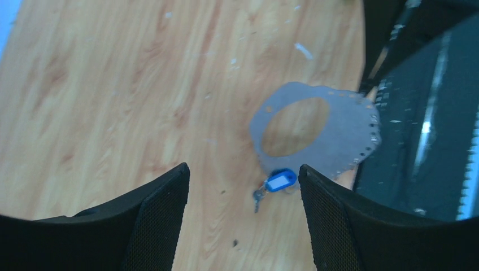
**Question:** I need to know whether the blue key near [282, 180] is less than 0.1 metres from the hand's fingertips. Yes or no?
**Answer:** No.

